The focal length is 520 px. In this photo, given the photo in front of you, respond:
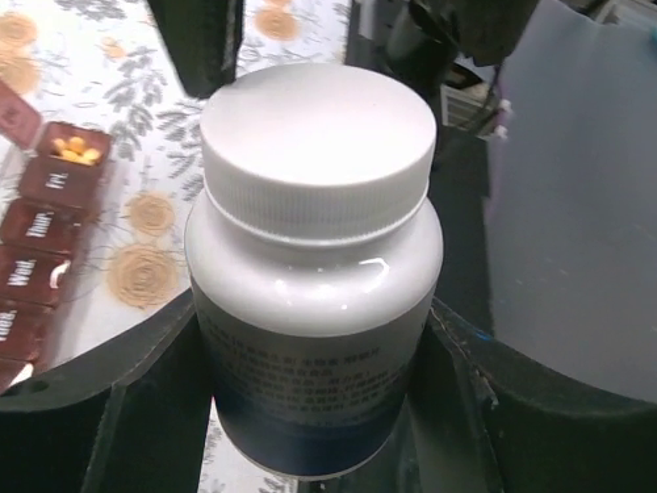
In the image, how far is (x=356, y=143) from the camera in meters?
0.08

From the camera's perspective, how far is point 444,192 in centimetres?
41.5

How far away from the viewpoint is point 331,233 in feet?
0.25

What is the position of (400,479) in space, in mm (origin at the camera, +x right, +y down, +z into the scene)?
(41, 134, 301)

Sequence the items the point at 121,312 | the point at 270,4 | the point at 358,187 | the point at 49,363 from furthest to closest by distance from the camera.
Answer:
the point at 270,4, the point at 121,312, the point at 49,363, the point at 358,187

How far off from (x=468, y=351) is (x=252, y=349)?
0.125 feet

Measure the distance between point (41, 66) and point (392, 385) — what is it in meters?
0.35

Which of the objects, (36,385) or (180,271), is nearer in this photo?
(36,385)

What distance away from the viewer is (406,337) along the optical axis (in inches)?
3.81

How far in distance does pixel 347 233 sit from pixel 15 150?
1.011 ft

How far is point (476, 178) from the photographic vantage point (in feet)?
1.43

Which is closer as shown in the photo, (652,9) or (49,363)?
(49,363)

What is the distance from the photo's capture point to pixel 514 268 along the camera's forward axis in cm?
40.6

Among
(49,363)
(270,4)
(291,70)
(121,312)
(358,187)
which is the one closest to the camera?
(358,187)

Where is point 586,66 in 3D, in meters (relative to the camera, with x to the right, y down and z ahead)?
(0.296, -0.206, 0.586)

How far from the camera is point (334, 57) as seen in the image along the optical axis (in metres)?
0.45

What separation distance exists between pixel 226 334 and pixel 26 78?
0.33 meters

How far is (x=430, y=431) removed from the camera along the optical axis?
10.8 centimetres

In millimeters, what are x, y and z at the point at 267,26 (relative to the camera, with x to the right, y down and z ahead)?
(-53, -189, 435)

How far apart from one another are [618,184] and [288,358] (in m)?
0.51

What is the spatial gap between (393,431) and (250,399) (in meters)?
0.23

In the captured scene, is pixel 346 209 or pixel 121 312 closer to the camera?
pixel 346 209

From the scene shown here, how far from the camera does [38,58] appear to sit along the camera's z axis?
1.125 feet
